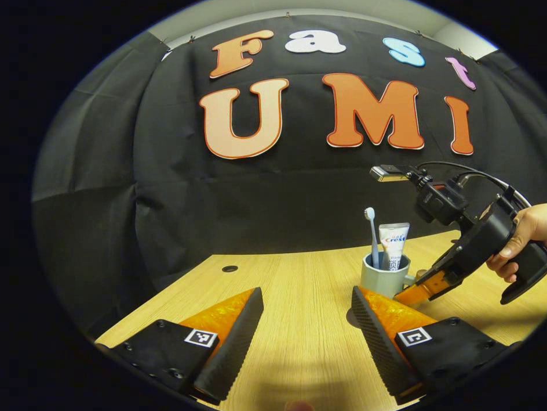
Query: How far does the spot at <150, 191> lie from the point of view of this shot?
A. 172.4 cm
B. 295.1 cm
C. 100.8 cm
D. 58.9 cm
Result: D. 58.9 cm
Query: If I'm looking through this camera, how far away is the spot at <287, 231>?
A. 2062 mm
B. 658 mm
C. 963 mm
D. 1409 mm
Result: B. 658 mm
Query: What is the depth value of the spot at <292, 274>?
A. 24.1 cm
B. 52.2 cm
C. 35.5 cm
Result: B. 52.2 cm
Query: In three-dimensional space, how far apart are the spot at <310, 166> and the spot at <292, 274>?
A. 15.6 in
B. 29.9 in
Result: A. 15.6 in
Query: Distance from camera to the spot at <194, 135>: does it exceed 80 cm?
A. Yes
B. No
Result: B. No
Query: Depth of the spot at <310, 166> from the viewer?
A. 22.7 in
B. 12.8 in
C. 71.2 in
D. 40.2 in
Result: A. 22.7 in
